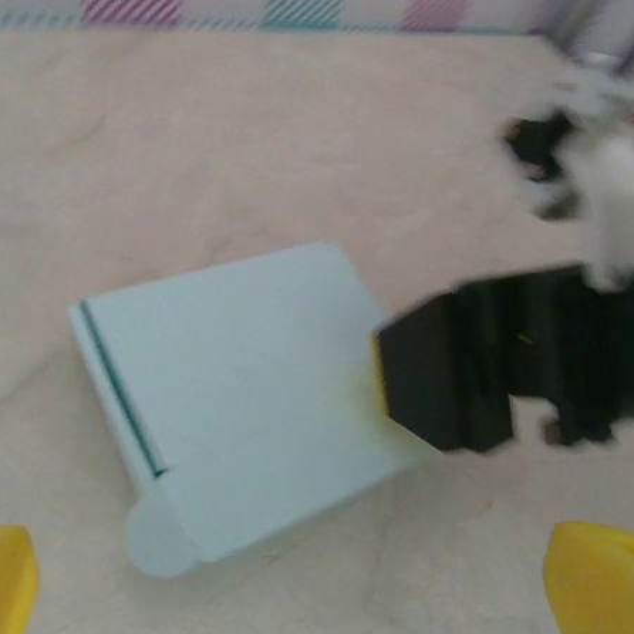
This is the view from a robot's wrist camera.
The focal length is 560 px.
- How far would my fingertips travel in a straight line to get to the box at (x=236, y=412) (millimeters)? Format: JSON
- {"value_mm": 148}
